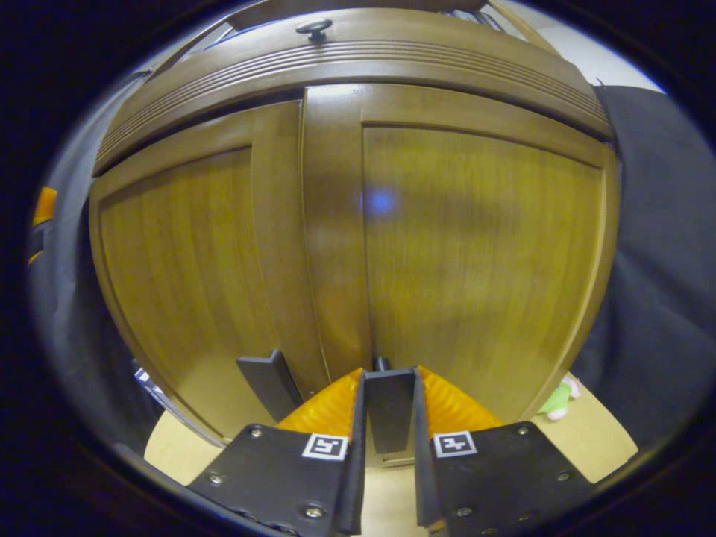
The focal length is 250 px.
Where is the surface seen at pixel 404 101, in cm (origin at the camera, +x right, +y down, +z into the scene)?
(2.0, -9.9, 9.3)

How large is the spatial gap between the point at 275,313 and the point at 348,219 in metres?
0.07

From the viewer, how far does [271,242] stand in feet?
0.38

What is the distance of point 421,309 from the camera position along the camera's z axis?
0.14m

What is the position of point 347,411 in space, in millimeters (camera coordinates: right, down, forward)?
(-7, 75, 93)

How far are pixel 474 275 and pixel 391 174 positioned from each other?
3.35 inches

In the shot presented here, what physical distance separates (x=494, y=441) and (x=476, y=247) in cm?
11.6

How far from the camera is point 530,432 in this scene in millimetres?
49

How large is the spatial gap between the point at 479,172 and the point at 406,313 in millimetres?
106

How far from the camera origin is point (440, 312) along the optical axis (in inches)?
5.70

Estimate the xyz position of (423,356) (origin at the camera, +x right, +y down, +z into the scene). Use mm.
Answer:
(46, 73, 159)

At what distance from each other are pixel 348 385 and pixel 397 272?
0.254ft

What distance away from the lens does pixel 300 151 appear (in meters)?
0.10

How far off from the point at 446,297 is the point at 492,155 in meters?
0.10

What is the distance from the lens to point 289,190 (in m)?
0.11

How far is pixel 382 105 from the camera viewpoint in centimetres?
9.4

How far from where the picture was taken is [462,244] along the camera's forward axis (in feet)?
0.42

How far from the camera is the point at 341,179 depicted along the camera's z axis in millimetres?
108
